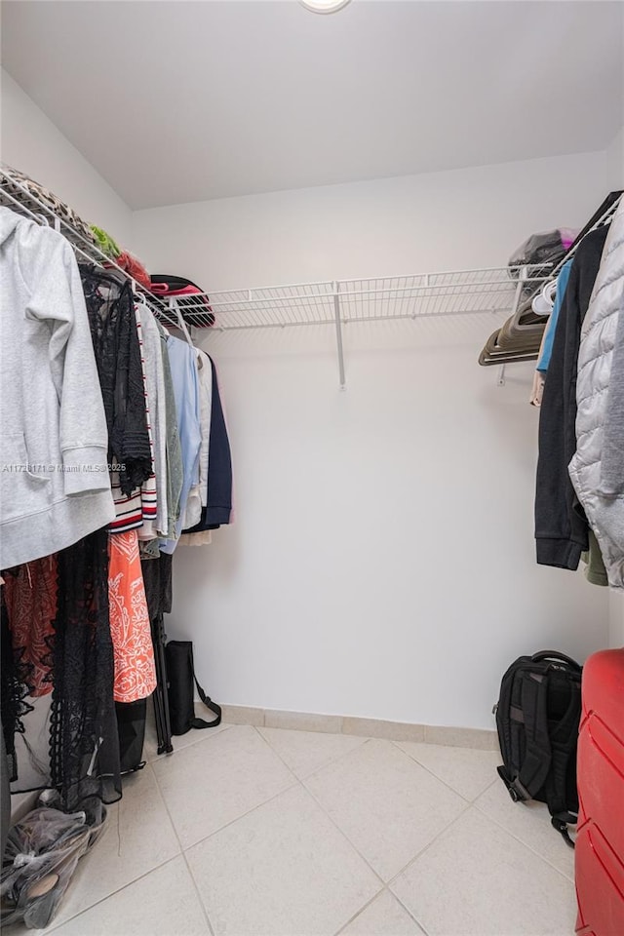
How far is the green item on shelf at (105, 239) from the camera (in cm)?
110.5
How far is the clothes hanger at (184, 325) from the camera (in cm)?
146.3
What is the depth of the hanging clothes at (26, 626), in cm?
95.7
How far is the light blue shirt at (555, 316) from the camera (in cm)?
93.7
